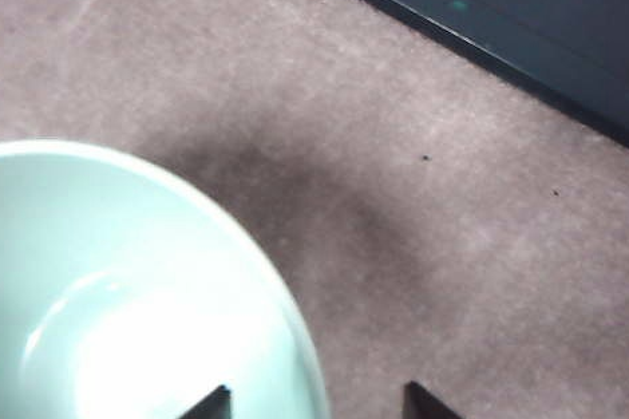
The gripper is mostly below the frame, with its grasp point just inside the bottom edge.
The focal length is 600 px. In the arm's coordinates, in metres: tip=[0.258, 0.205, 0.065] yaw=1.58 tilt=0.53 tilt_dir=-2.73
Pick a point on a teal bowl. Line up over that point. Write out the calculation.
Teal bowl: pixel (70, 295)
Where the gripper would land: (319, 403)
Gap right in the picture ≈ -0.075 m
Gap up in the picture ≈ 0.024 m
Picture right, in the arm's axes = (cos(yaw), sin(yaw)) = (cos(1.58), sin(1.58)) = (-0.009, 1.000)
Picture up, in the arm's axes = (-sin(yaw), cos(yaw)) = (-1.000, -0.009)
Move = gap right * picture right + gap up * picture up = -0.075 * (-0.009, 1.000) + 0.024 * (-1.000, -0.009) = (-0.023, -0.075) m
Goal = tip + move = (0.258, 0.205) + (-0.023, -0.075) = (0.235, 0.130) m
Distance to move = sqrt((-0.023)^2 + (-0.075)^2) = 0.078 m
Lined up before moving (within 0.02 m)? 0.078 >= 0.02, so no
